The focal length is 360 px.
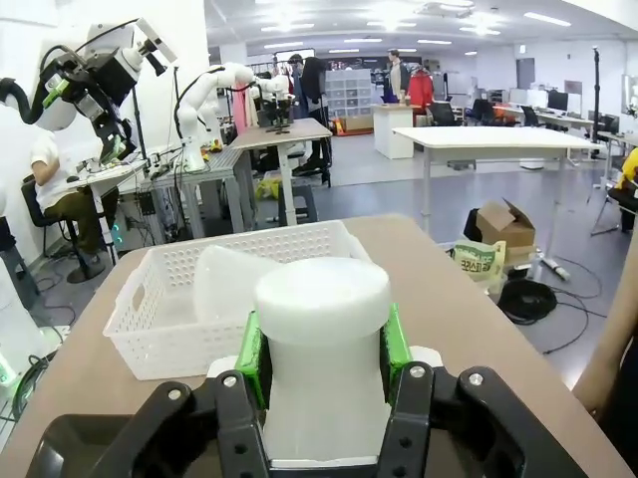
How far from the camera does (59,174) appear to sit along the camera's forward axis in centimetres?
200.9

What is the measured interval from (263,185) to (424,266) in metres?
3.311

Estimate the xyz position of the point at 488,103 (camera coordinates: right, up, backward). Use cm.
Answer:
(300.3, 257.9, -559.1)

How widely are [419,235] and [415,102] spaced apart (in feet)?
18.094

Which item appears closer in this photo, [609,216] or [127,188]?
[127,188]

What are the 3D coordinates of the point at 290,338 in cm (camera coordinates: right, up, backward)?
(-1.0, -3.0, -11.5)

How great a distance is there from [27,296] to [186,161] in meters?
1.718

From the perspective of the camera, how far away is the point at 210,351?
1.102 feet

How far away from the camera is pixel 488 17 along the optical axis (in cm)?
486.2

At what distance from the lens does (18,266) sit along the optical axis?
2073 mm

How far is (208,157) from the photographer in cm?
228.8

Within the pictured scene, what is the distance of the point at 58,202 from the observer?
6.926 feet

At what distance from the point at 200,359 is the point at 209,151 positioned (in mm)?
2439

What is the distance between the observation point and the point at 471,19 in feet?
16.612

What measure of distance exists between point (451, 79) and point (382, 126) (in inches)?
75.00

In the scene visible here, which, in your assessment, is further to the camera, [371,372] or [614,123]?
[614,123]

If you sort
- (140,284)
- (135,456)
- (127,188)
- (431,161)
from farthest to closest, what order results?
(127,188) → (431,161) → (140,284) → (135,456)

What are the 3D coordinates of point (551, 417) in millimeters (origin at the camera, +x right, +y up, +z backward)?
(208, -152, -251)

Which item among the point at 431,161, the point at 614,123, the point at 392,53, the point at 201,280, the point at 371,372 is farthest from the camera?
the point at 392,53

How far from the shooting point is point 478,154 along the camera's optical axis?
154.3 centimetres

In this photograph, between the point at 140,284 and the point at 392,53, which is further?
the point at 392,53

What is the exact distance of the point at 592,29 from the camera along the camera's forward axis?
397.3 cm

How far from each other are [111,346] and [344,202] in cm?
317.8
